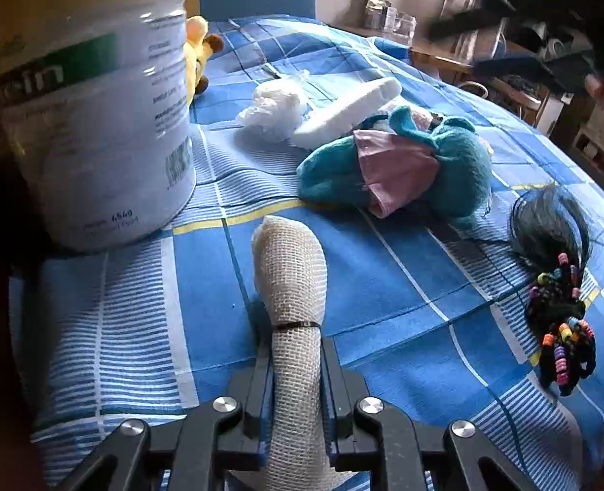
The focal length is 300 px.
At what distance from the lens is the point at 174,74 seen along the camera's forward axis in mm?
133

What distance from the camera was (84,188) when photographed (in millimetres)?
125

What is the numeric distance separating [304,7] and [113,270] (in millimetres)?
965

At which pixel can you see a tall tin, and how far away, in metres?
(100, 96), 0.100 metres

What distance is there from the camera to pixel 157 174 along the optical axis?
0.504 ft

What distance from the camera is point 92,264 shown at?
0.482 ft

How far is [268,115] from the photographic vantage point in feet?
0.796

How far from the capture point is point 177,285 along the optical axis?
0.145 meters

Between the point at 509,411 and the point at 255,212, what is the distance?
186 millimetres

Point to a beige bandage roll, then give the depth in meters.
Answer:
[292, 277], 0.118 meters

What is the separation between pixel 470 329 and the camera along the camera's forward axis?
144mm

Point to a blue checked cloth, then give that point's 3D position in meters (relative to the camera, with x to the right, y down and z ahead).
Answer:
(397, 277), at (0.054, 0.018, 0.166)

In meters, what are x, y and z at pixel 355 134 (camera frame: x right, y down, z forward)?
(0.035, -0.073, 0.189)

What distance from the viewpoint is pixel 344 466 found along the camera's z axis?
0.061 metres

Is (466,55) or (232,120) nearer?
(232,120)

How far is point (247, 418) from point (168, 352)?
66mm

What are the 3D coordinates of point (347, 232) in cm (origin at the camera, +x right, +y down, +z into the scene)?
(2.8, -0.8, 18.6)

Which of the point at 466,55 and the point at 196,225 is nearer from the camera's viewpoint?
the point at 196,225

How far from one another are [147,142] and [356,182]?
12.8cm

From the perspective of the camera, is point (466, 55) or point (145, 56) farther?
point (466, 55)
